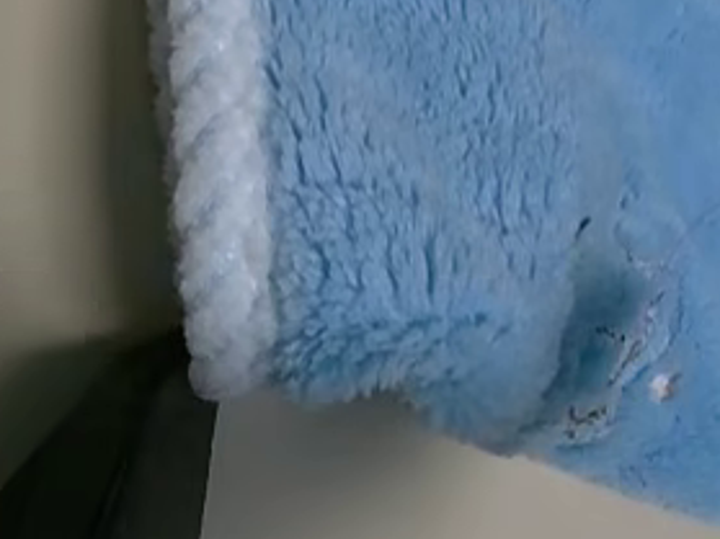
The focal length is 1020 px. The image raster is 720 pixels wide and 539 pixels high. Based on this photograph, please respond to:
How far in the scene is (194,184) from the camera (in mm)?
105

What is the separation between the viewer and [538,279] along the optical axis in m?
0.133

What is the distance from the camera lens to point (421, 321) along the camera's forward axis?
11.6 cm

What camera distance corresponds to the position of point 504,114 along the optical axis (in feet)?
0.441

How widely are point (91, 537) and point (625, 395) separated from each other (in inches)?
3.74

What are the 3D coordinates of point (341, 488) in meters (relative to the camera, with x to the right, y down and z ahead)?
(-0.002, 0.030, 0.140)

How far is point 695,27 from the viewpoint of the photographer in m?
0.177

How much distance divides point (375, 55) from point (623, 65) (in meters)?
0.056

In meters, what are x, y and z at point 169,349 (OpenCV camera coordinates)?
(-0.020, 0.009, 0.111)

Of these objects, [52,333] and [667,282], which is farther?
[667,282]

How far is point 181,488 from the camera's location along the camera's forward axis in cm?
10.5

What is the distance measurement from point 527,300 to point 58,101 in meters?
0.062

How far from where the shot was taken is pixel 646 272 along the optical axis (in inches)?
6.16

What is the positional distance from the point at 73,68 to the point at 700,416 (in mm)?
116

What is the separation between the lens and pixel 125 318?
0.123 meters

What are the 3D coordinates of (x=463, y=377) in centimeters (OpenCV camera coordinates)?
(1.3, 1.3, 12.3)

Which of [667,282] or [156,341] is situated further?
[667,282]

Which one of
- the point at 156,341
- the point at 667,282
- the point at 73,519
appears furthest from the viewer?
the point at 667,282

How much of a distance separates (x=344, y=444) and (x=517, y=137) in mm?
48

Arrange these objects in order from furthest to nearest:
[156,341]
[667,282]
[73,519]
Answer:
1. [667,282]
2. [156,341]
3. [73,519]

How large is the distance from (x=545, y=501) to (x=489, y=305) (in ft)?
0.190

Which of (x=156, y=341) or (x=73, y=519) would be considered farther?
(x=156, y=341)

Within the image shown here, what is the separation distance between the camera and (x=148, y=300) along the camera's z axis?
126 millimetres
